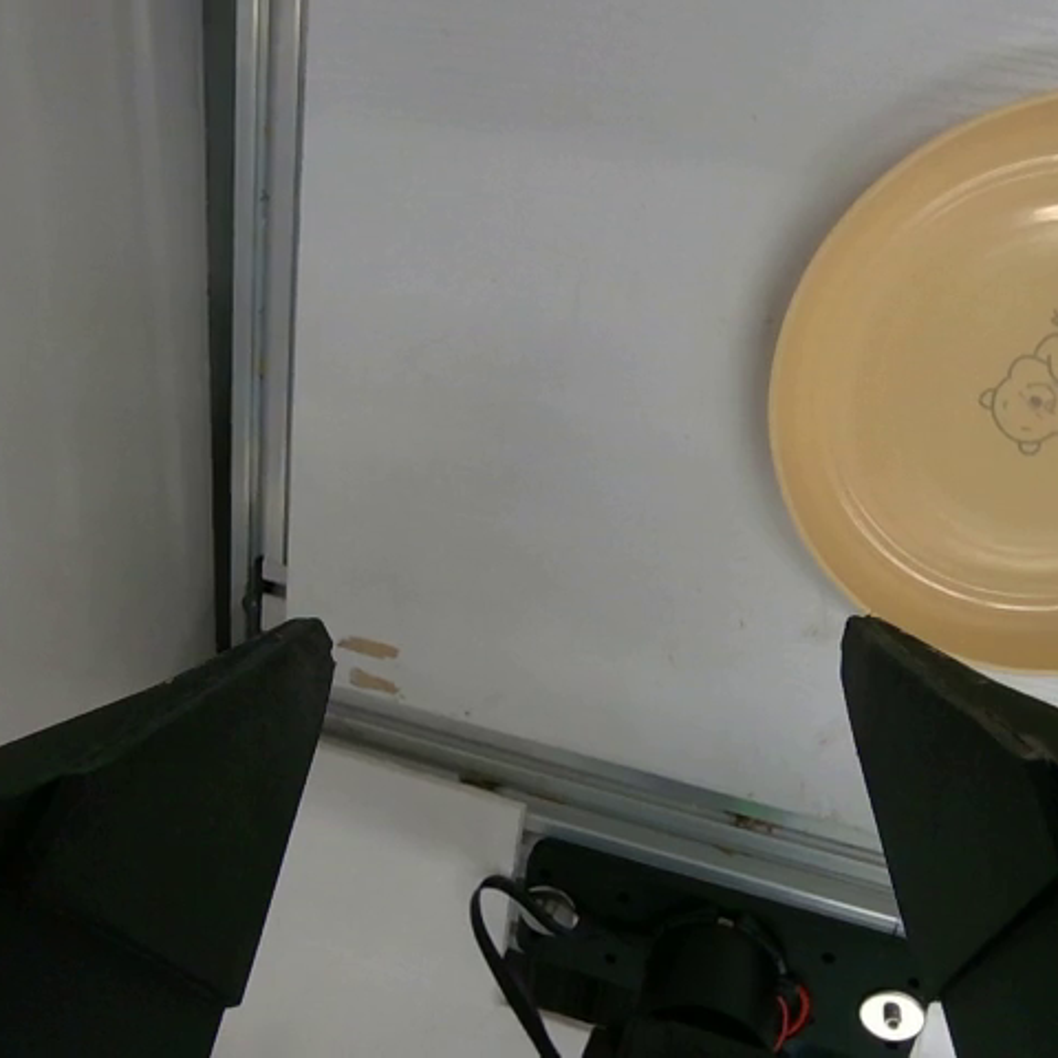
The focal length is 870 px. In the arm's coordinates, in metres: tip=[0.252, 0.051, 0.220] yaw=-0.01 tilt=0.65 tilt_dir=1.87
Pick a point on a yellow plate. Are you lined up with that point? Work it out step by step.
Yellow plate: pixel (1039, 402)
Where the gripper would land if lowered straight down: (719, 443)
Gap right in the picture ~ 0.116 m
Gap up in the picture ~ 0.019 m
Picture right, in the arm's axes = (cos(yaw), sin(yaw)) = (cos(-0.01), sin(-0.01)) = (1.000, -0.010)
Picture up, in the arm's axes = (-sin(yaw), cos(yaw)) = (0.010, 1.000)
Move = gap right * picture right + gap up * picture up = 0.116 * (1.000, -0.010) + 0.019 * (0.010, 1.000) = (0.116, 0.018) m
Goal = tip + move = (0.252, 0.051) + (0.116, 0.018) = (0.368, 0.069) m
Length of the move = sqrt(0.116**2 + 0.018**2) = 0.117 m
Lined up (within 0.02 m)? 0.117 >= 0.02, so no
